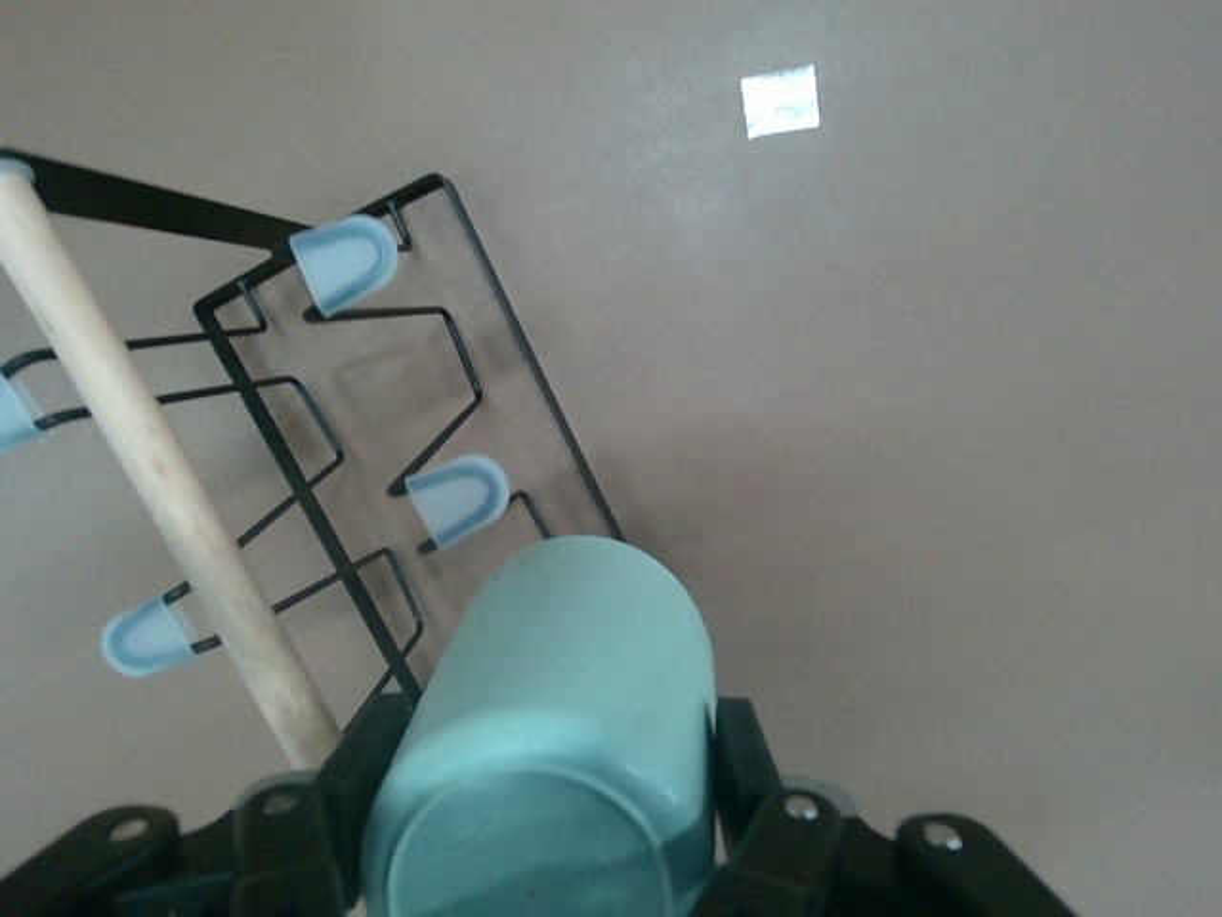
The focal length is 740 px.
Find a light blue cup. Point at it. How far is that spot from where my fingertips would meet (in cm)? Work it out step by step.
Where the fingertips would meet: pixel (567, 730), depth ≈ 16.4 cm
Light blue cup: pixel (545, 791), depth ≈ 11.2 cm
Ahead = object depth - fingertip depth = 11.2 - 16.4 = -5.2 cm
Right of the fingertips ≈ 0.0 cm
Down from the fingertips ≈ -1.0 cm
Total distance = √(ahead² + right² + down²) = √((-5.2)² + 0.0² + (-1.0)²) = 5.3 cm
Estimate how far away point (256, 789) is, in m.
0.116
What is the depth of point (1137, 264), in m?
0.308
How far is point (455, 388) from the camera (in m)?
0.342
